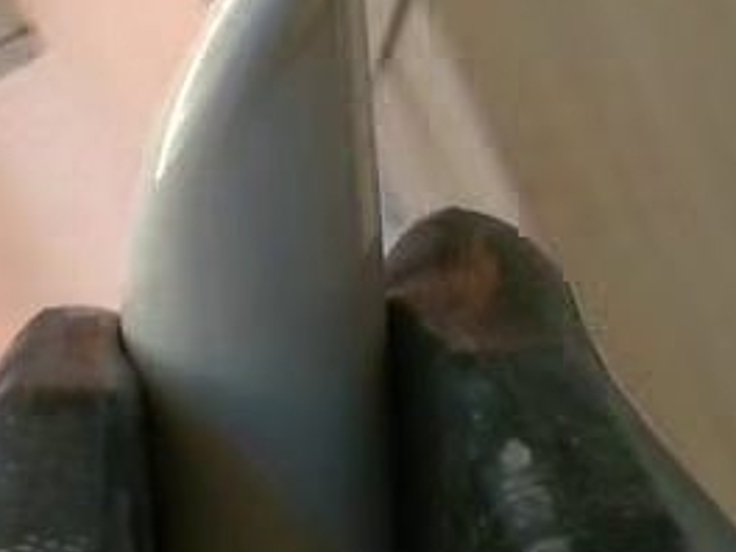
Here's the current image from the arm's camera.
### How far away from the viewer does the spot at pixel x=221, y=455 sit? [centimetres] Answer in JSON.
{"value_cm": 8.1}

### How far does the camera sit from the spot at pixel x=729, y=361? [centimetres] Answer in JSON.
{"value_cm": 88.4}

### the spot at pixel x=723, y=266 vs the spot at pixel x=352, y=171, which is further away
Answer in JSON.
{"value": "spot at pixel x=723, y=266"}

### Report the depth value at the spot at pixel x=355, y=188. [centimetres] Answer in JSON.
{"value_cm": 8.1}

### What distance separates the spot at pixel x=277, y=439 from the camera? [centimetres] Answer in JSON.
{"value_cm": 8.2}

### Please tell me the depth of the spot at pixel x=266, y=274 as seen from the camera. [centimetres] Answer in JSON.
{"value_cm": 7.8}

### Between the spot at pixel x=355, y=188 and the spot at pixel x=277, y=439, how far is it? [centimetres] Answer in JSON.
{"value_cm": 1.9}

